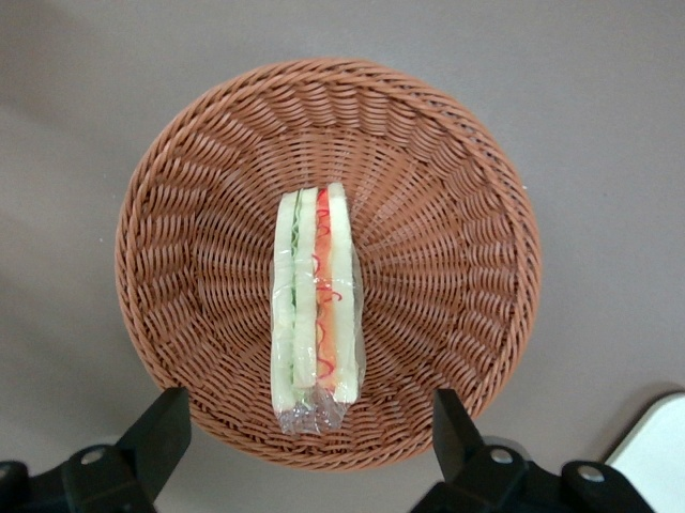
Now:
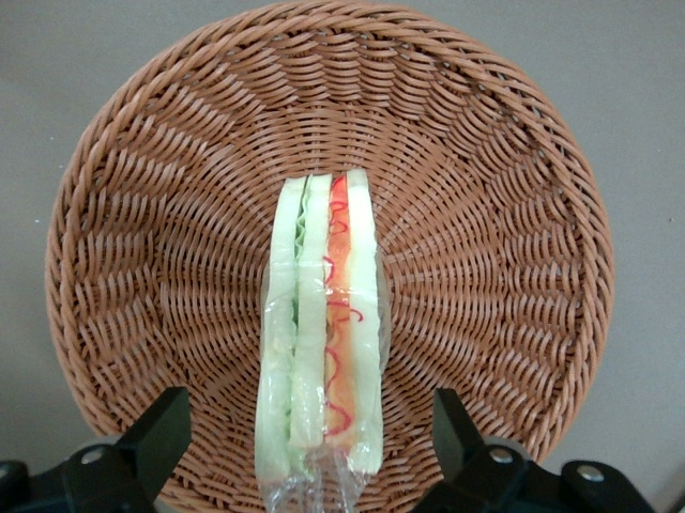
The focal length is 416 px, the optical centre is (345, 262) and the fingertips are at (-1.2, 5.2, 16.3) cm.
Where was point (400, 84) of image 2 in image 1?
[364, 112]
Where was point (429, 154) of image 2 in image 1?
[395, 161]
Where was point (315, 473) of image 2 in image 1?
[309, 403]
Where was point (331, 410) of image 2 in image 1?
[320, 363]
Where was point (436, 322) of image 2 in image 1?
[411, 294]
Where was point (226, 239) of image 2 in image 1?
[243, 243]
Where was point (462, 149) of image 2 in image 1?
[421, 155]
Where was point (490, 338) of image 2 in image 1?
[458, 303]
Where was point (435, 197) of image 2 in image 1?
[401, 196]
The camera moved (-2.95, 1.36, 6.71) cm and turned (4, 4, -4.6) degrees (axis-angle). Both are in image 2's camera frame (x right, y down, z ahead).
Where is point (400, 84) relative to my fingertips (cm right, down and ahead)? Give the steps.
Match in image 1: (364, 112)
Lens distortion: small
Corrected for the turn = (364, 112) rotated by (-4, -4, 4.6) degrees = (345, 145)
Parallax in y = 145 - 84 = 61 px
Pixels from centre = 145 - 262 = -117 px
Depth = (focal length × move down - pixels from centre × move ahead) / parallax = (416 × 1.36 - (-117) × 6.71) / 61 = (565.76 - (-785.07)) / 61 = 1350.83 / 61 = 22.1 cm
Right of the camera = (x - centre x) × depth / focal length = (400 - 345) × 22.1 / 416 = 2.9 cm
Down from the camera = (y - centre y) × depth / focal length = (84 - 262) × 22.1 / 416 = -9.5 cm
From the fingertips = (right, down, depth) - fingertips = (2.9, -9.5, 22.1) - (-1.2, 5.2, 16.3) = (4.1, -14.7, 5.8) cm
Between the fingers? no
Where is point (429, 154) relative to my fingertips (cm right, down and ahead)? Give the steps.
Match in image 1: (395, 161)
Lens distortion: small
Corrected for the turn = (395, 161) rotated by (-4, -4, 4.6) degrees = (372, 195)
Parallax in x = 372 - 429 = -57 px
Pixels from centre = 372 - 345 = 27 px
Depth = (focal length × move right - pixels from centre × move ahead) / parallax = (416 × (-2.95) - 27 × 6.71) / (-57) = (-1227.2 - 181.17) / (-57) = -1408.37 / (-57) = 24.7 cm
Right of the camera = (x - centre x) × depth / focal length = (429 - 345) × 24.7 / 416 = 5.0 cm
Down from the camera = (y - centre y) × depth / focal length = (154 - 262) × 24.7 / 416 = -6.4 cm
From the fingertips = (right, down, depth) - fingertips = (5.0, -6.4, 24.7) - (-1.2, 5.2, 16.3) = (6.2, -11.6, 8.4) cm
Between the fingers? no
